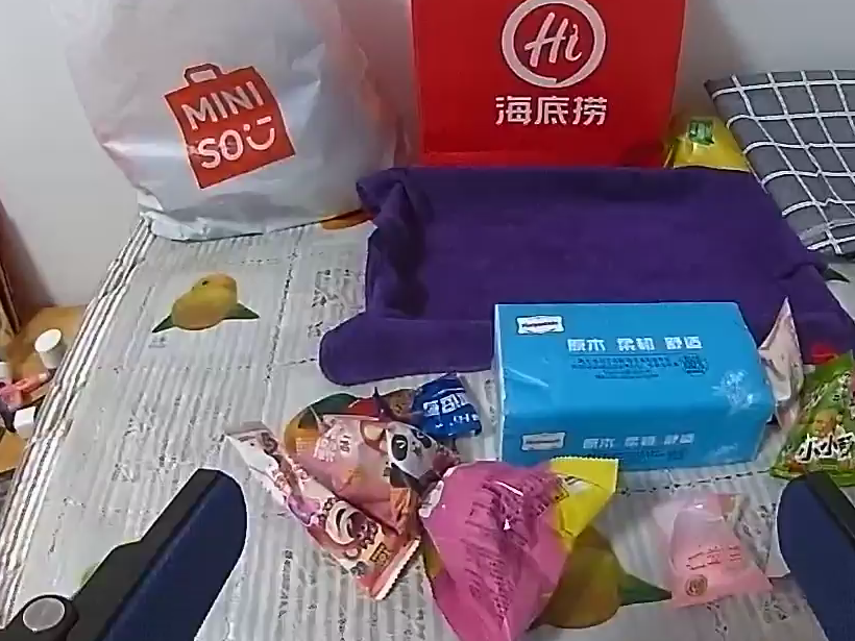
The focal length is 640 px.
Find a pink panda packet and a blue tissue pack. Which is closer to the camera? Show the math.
Pink panda packet: pixel (711, 564), depth ≈ 29.1 cm
Blue tissue pack: pixel (648, 386), depth ≈ 33.7 cm
Comparison: 29.1 < 33.7
Answer: pink panda packet
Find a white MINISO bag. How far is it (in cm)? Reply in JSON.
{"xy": [219, 75], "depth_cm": 43.2}
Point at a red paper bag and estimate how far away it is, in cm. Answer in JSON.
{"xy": [550, 4], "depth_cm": 47.1}
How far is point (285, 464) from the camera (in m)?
0.324
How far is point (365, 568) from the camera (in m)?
0.299
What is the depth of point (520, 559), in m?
0.263
